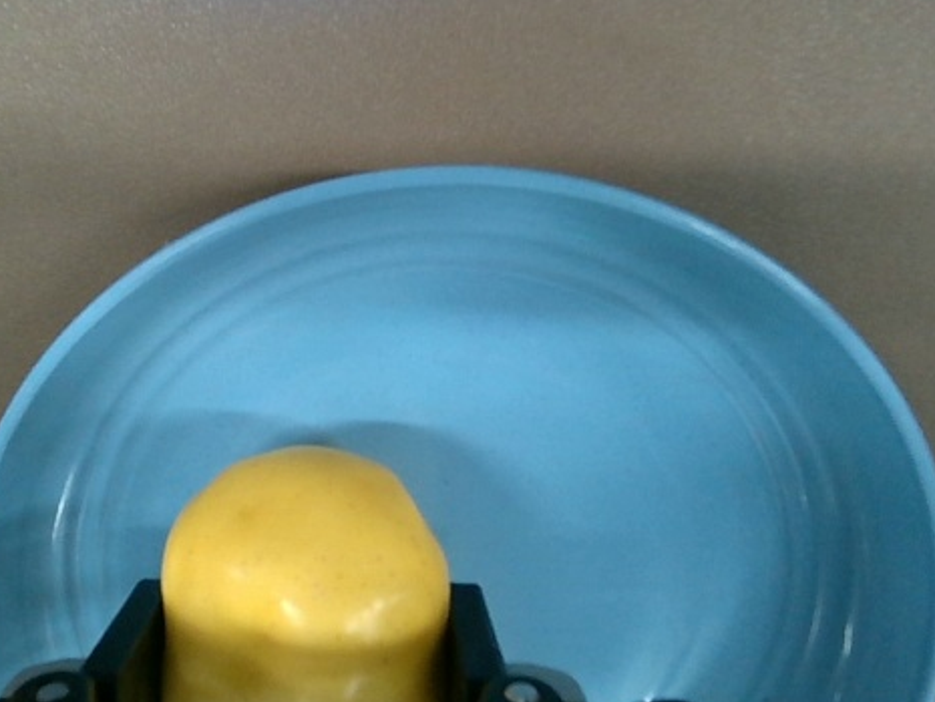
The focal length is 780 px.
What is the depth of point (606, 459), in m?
0.164
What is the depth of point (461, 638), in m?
0.133
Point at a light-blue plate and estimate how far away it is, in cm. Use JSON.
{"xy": [682, 419], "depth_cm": 16.0}
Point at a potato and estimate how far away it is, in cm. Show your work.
Pixel: (302, 618)
Edges: (165, 632), (443, 632)
Size in pixels = 443 − 165 = 278 px
Real size ≈ 4.9 cm
Depth = focal length × real size ÷ size in pixels = 780 × 4.9 ÷ 278 = 13.7 cm
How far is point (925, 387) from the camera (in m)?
0.164
